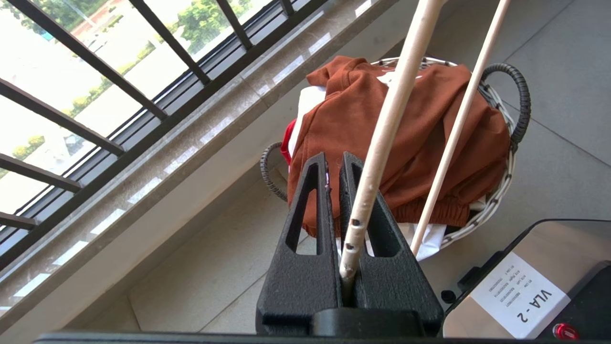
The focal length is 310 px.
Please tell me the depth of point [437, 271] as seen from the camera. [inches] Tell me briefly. Maybe 29.2 inches.
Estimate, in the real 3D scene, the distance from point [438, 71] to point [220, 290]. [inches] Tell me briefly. Looks like 30.0 inches.
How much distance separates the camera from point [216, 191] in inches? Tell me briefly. I'd estimate 34.8 inches.
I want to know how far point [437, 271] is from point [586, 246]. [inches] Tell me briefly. approx 12.4 inches
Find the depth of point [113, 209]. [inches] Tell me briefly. 28.5 inches from the camera.
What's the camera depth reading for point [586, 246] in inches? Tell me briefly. About 18.6 inches from the camera.
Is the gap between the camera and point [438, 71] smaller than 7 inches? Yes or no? no
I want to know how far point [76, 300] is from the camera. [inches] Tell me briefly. It's about 32.6 inches away.
